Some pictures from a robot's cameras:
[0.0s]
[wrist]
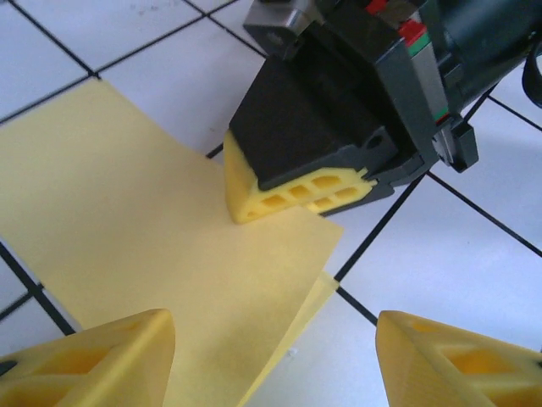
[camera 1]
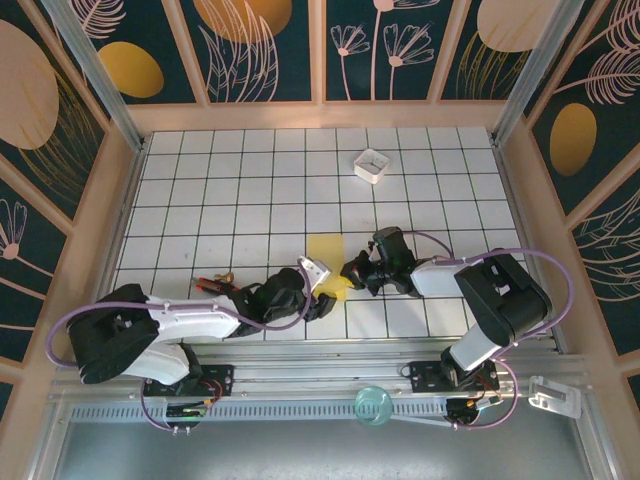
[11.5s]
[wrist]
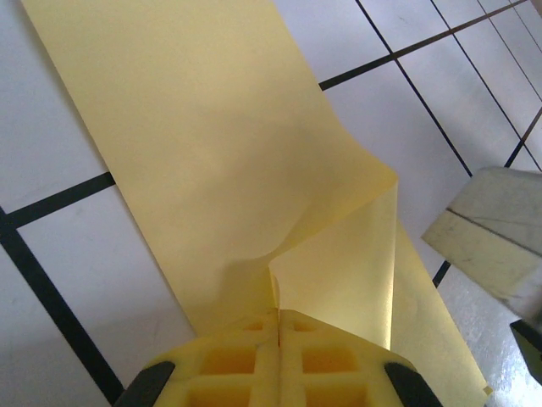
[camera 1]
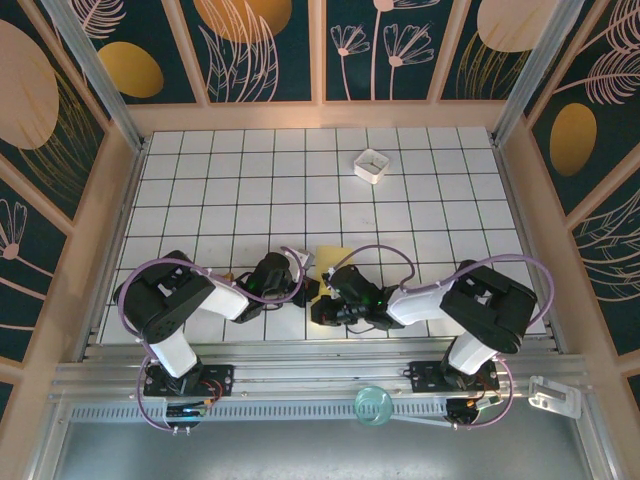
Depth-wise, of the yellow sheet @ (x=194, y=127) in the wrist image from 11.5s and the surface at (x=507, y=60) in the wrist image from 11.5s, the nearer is the yellow sheet @ (x=194, y=127) in the wrist image from 11.5s.
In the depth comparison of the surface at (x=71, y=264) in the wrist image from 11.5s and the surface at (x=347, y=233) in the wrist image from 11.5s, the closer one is the surface at (x=71, y=264) in the wrist image from 11.5s.
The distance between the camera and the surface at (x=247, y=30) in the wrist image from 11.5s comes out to 13.7 cm.
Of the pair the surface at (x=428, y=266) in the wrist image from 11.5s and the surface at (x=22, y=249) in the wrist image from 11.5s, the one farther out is the surface at (x=428, y=266) in the wrist image from 11.5s.
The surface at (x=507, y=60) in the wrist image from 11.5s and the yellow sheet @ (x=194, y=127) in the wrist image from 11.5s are 32.4 cm apart.
